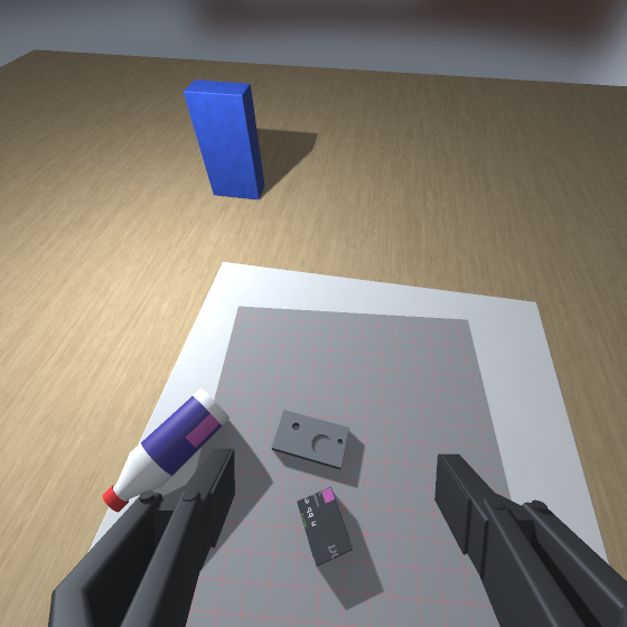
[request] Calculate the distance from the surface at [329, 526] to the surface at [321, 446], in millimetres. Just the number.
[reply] 98
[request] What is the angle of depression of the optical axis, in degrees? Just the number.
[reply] 55
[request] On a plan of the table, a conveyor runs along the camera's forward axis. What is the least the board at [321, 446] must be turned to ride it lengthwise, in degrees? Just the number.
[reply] 75
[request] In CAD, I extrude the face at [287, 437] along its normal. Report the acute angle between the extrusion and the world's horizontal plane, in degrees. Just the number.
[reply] 90
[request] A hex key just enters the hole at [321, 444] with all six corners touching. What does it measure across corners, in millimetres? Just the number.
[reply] 28
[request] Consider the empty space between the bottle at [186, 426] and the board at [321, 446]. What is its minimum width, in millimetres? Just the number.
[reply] 71
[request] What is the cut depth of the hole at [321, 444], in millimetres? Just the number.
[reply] 3
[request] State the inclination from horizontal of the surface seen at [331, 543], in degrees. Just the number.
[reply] 0
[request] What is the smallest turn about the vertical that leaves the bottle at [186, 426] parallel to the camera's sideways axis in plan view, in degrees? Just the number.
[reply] 50
